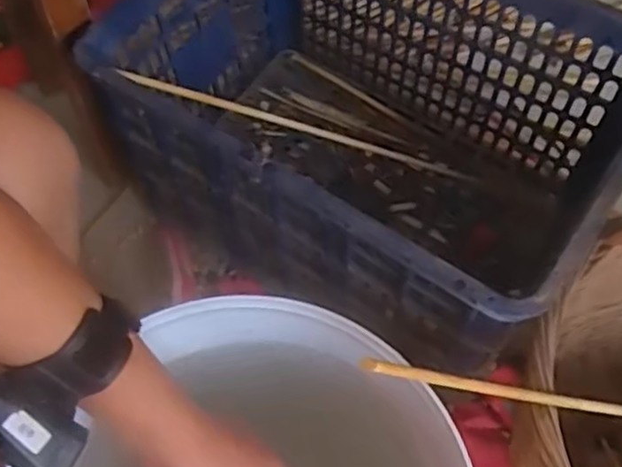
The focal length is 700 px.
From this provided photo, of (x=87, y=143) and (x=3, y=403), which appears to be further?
(x=87, y=143)

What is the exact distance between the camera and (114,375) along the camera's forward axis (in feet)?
1.222

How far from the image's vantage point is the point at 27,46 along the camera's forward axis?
36.69 inches

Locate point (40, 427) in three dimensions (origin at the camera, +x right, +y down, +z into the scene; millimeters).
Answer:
(-140, 100, 352)

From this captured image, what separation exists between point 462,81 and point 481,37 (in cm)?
8.7

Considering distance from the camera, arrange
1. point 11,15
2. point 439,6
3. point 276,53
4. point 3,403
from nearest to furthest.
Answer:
point 3,403 → point 439,6 → point 11,15 → point 276,53

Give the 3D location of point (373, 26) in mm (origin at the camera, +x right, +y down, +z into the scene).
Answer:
(77, -261, 885)

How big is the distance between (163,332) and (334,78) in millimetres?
617

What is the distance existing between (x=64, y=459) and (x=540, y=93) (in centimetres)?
64.7

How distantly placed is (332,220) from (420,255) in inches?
3.70

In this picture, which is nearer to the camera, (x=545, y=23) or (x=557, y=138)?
(x=545, y=23)

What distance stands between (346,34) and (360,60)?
41mm

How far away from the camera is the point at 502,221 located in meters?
0.946

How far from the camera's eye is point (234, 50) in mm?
896

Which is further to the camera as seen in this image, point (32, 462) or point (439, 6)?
point (439, 6)

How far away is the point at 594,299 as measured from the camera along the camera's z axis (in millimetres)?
715

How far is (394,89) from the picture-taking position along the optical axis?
0.958 metres

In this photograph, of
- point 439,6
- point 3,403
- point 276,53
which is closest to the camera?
point 3,403

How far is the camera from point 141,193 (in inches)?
35.72

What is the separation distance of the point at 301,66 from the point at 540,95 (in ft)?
1.177

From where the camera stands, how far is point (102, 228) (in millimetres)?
904

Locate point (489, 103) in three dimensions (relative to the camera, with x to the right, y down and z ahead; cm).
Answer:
(21.8, -15.8, 86.3)

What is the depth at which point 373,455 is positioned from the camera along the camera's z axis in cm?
63.6
